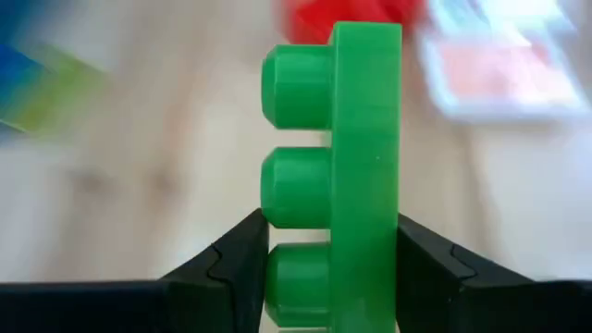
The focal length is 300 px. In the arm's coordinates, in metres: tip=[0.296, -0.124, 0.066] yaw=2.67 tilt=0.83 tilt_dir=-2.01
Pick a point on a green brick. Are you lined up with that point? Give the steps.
Green brick: at (342, 166)
Spot straight below the gripper: (325, 221)
Offset right in the picture ~ 0.003 m
Offset up in the picture ~ 0.005 m
Picture right, in the arm's axes = (cos(yaw), sin(yaw)) = (cos(2.67), sin(2.67)) = (-0.891, 0.454)
Picture up, in the arm's axes = (-sin(yaw), cos(yaw)) = (-0.454, -0.891)
Move = offset right * picture right + offset up * picture up = 0.003 * (-0.891, 0.454) + 0.005 * (-0.454, -0.891) = (-0.005, -0.003) m
Goal = tip + move = (0.296, -0.124) + (-0.005, -0.003) = (0.291, -0.127) m
Length of the move = sqrt((-0.005)**2 + (-0.003)**2) = 0.006 m
Lined up (within 0.02 m)? 0.006 < 0.02, so yes
